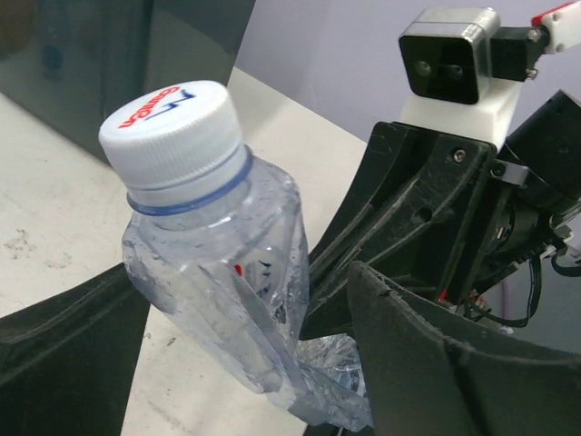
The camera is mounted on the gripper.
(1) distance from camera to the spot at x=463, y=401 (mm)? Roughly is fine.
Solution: The camera is separated from the spot at x=463, y=401 by 66 millimeters.
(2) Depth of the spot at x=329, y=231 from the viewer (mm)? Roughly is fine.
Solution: The spot at x=329, y=231 has a depth from the camera of 204 millimeters.
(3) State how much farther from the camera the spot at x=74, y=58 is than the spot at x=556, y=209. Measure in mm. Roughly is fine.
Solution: Compared with the spot at x=556, y=209, the spot at x=74, y=58 is farther from the lens by 127 millimeters.
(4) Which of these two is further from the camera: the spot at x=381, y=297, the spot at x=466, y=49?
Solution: Between the spot at x=381, y=297 and the spot at x=466, y=49, the one lying at greater depth is the spot at x=466, y=49.
